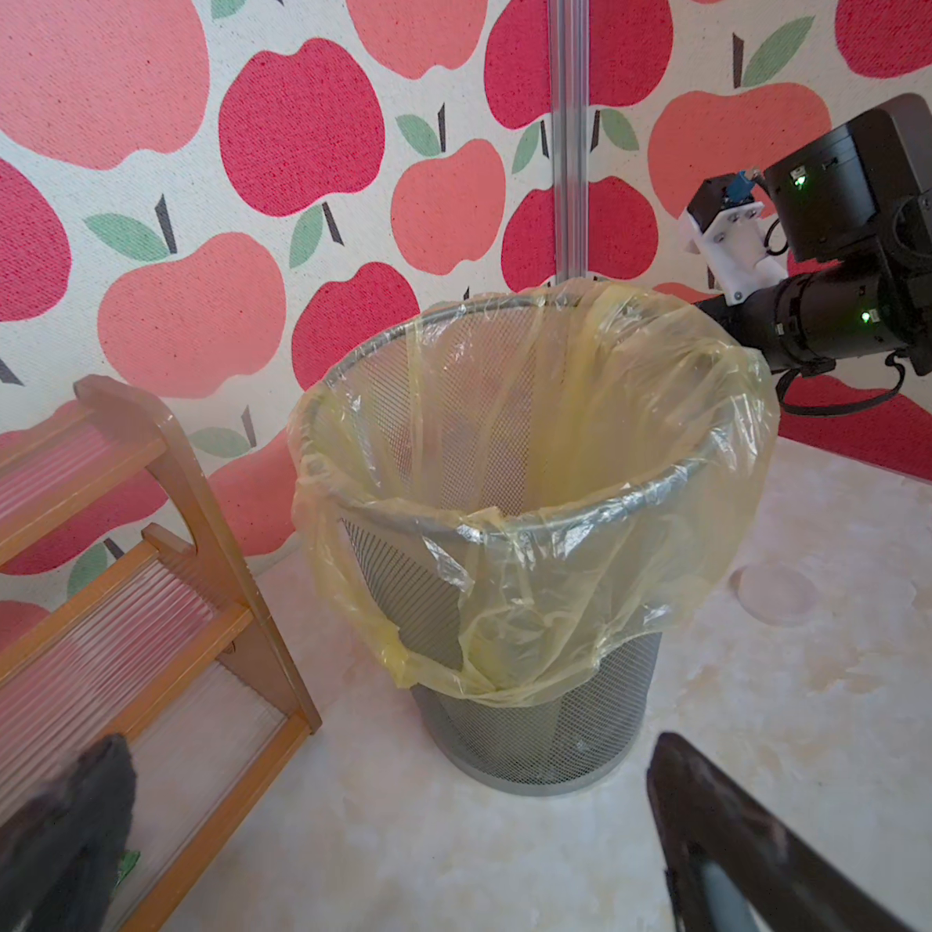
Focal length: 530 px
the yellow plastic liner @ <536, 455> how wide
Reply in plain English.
Close to 24 cm.
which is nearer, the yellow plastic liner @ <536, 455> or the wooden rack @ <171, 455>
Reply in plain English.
Closer: the wooden rack
